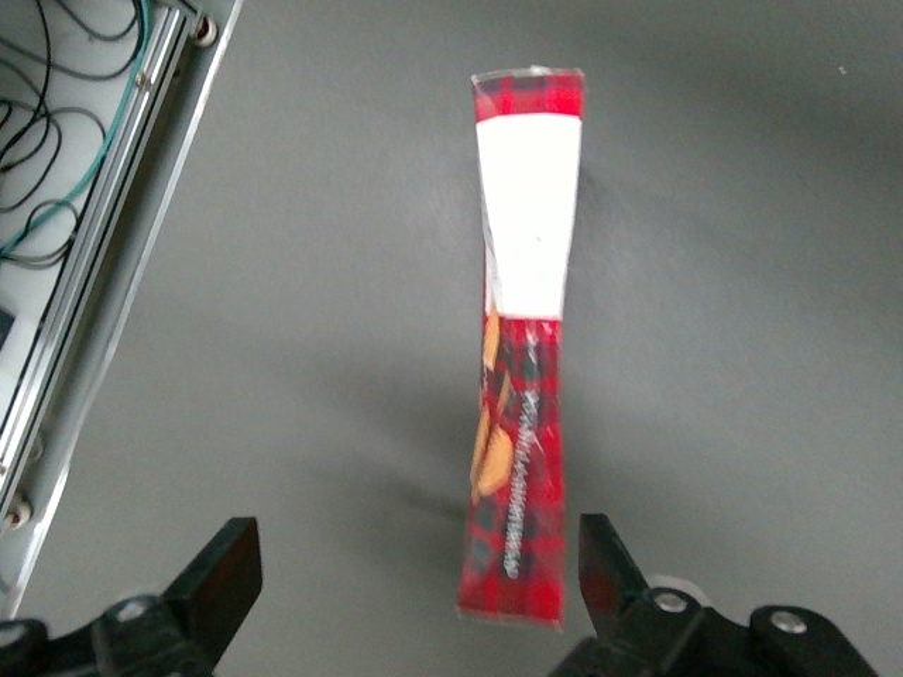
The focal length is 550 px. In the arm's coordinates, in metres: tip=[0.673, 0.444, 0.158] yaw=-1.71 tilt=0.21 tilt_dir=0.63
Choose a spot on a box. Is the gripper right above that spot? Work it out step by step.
Box: at (522, 354)
Going straight down, the gripper lands at: (473, 433)
Error right in the image ≈ 0.032 m
Error up in the image ≈ 0.048 m
Image right, in the arm's axes = (cos(yaw), sin(yaw)) = (cos(-1.71), sin(-1.71)) = (-0.139, -0.990)
Image up, in the arm's axes = (-sin(yaw), cos(yaw)) = (0.990, -0.139)
Move = error right * image right + error up * image up = 0.032 * (-0.139, -0.990) + 0.048 * (0.990, -0.139) = (0.043, -0.038) m
Goal = tip + move = (0.673, 0.444) + (0.043, -0.038) = (0.716, 0.406) m
Length of the move = sqrt(0.043^2 + (-0.038)^2) = 0.057 m
Lined up (within 0.02 m)? 0.057 >= 0.02, so no
